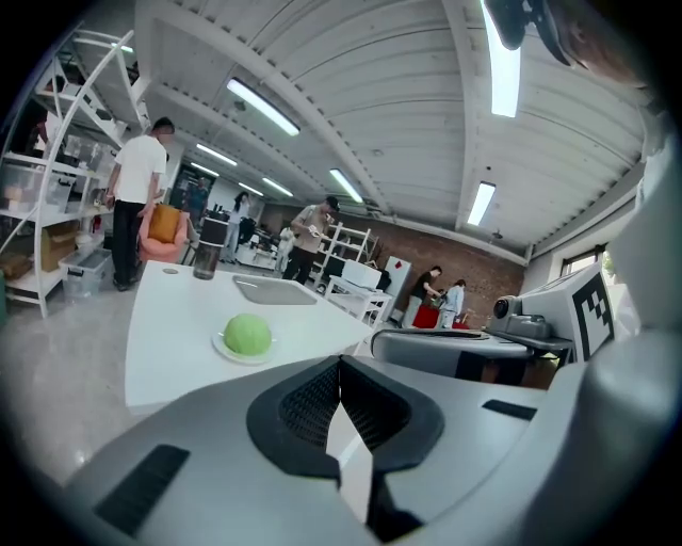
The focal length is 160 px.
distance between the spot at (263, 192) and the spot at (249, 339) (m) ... 6.6
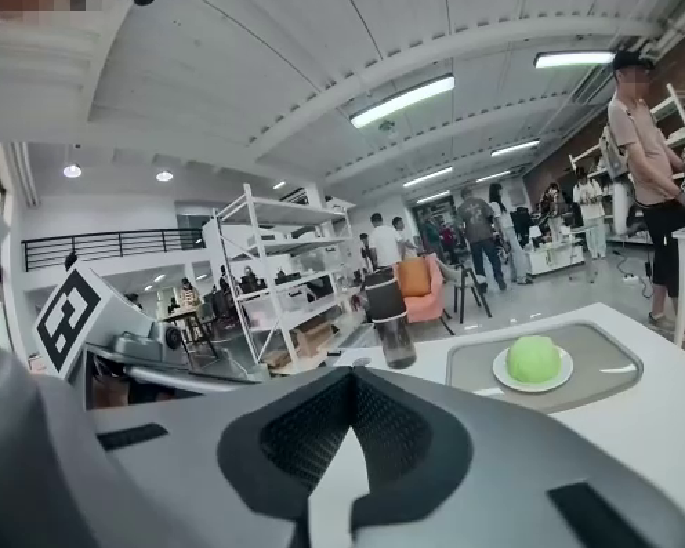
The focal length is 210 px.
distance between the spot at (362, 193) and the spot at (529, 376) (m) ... 5.3
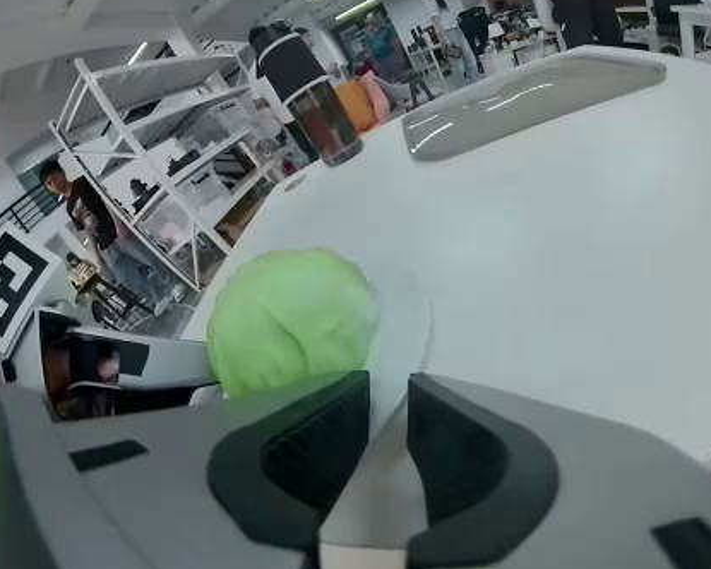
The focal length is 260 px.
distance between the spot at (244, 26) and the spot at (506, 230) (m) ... 5.4
